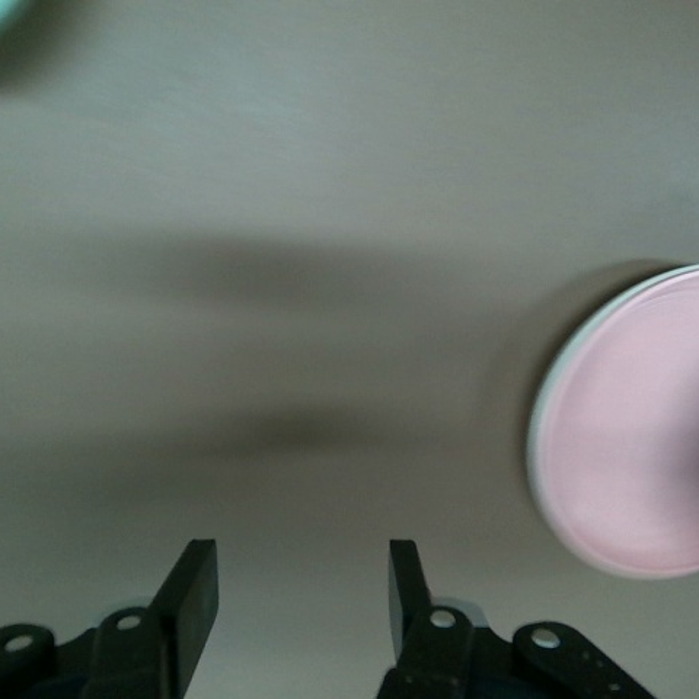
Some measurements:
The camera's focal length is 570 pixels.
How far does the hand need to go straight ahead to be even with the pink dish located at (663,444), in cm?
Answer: About 19.1 cm
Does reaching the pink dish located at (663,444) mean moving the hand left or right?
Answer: Right
